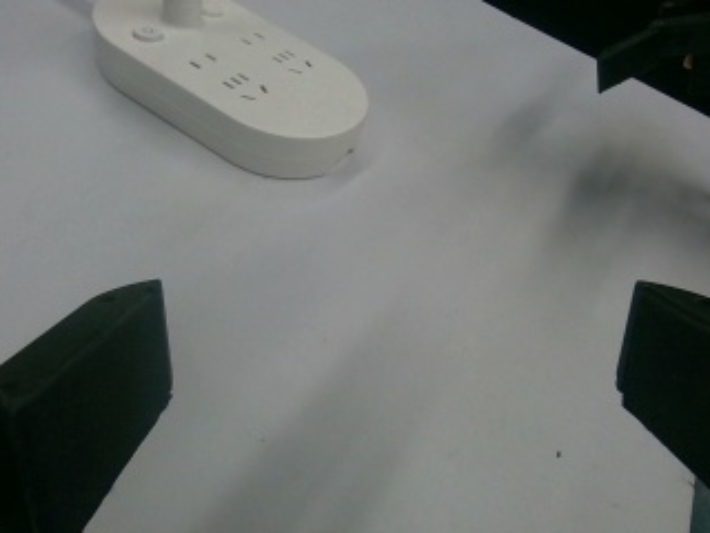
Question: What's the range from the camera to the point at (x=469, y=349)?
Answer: Around 23.6 centimetres

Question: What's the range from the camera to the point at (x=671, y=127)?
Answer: Around 44.3 centimetres

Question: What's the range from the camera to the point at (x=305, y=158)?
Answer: Around 26.2 centimetres

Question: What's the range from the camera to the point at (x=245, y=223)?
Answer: Around 24.7 centimetres

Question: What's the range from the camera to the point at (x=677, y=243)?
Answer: Around 33.6 centimetres

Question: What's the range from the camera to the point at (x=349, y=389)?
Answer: Around 20.7 centimetres

